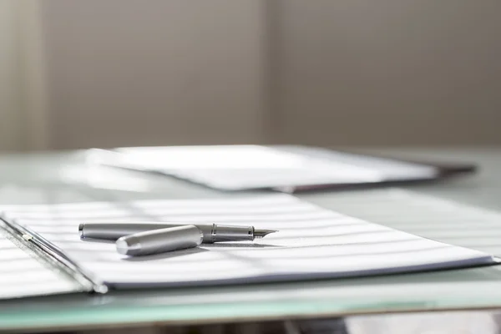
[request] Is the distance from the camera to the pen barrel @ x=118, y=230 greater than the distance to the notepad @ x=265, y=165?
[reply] no
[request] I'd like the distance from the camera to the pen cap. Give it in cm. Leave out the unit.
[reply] 68.2
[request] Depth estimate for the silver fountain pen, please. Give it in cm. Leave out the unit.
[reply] 72.4
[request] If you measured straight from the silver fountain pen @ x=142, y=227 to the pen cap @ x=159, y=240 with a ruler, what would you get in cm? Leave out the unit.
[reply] 4.4
